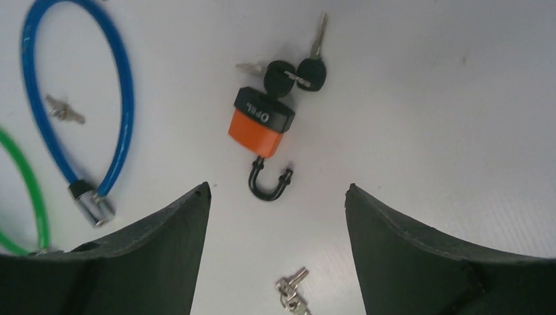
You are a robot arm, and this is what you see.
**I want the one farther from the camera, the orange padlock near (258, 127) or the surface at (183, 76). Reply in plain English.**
It would be the surface at (183, 76).

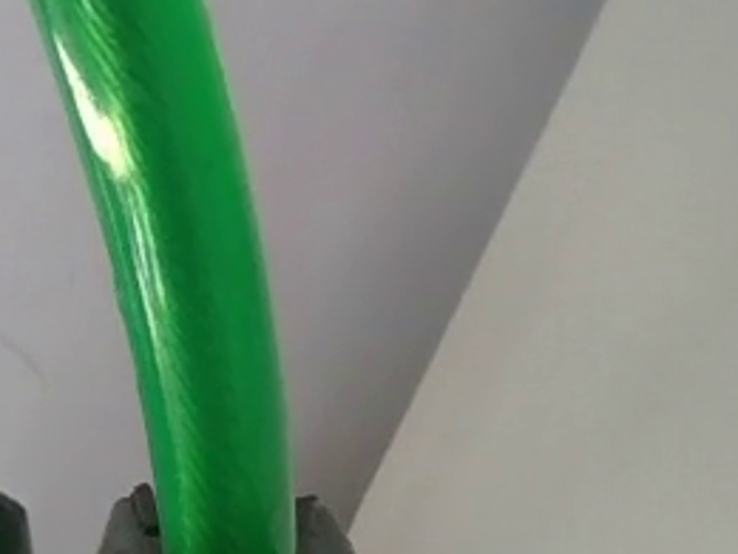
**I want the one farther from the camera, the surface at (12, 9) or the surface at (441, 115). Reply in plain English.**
It would be the surface at (441, 115).

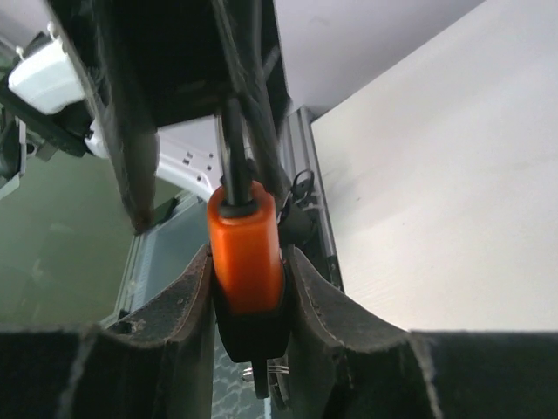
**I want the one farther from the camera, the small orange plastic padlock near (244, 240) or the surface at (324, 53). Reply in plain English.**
It would be the surface at (324, 53).

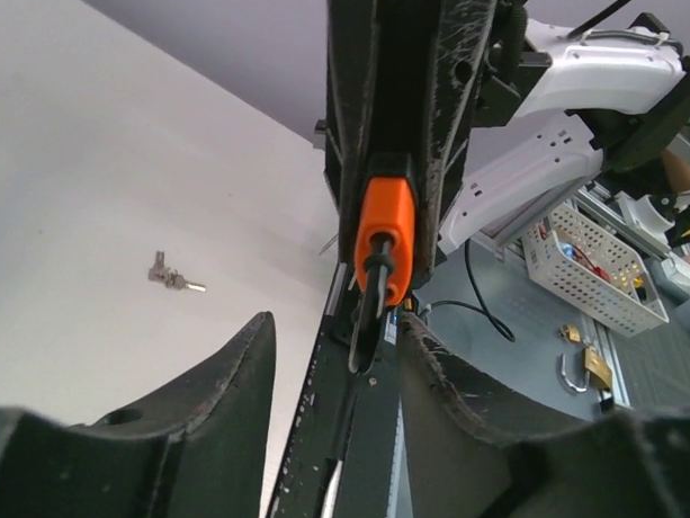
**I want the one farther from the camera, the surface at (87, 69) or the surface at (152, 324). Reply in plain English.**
It would be the surface at (87, 69).

